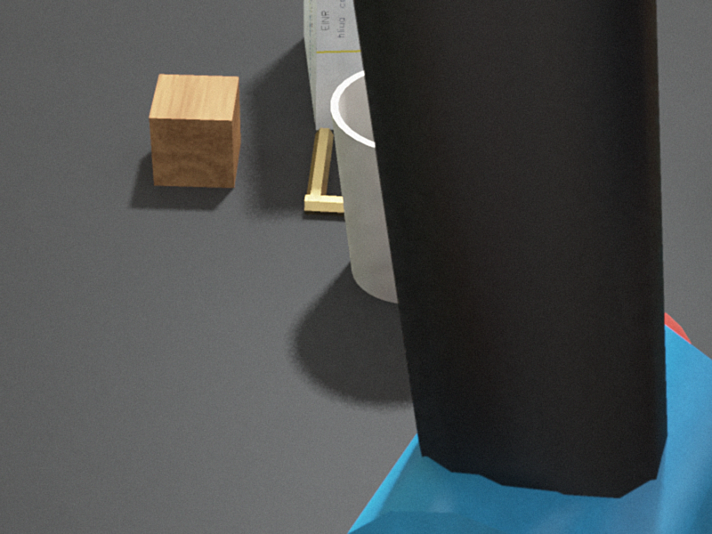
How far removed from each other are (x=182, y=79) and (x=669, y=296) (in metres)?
0.257

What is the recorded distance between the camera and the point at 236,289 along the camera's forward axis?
67.1 cm

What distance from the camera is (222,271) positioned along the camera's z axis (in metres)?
0.681

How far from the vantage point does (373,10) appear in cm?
30.0

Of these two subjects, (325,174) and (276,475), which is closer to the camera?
(276,475)

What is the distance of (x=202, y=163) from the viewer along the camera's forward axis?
0.723 meters

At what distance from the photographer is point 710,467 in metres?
0.387

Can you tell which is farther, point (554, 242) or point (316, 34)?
point (316, 34)

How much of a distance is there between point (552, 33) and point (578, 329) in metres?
0.072

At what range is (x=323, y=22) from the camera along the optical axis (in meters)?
0.733

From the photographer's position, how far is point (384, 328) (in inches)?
25.69

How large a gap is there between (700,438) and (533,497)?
61 mm

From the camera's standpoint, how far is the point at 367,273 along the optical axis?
66.3 centimetres

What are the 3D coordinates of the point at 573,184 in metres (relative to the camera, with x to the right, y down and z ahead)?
(0.045, -0.017, 0.307)

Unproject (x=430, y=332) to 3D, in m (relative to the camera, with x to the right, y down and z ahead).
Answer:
(0.017, 0.015, 0.339)

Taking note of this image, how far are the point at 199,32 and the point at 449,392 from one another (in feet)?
1.772

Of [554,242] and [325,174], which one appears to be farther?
[325,174]

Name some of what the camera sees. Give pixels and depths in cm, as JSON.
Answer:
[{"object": "hex key", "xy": [320, 179], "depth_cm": 72.5}]
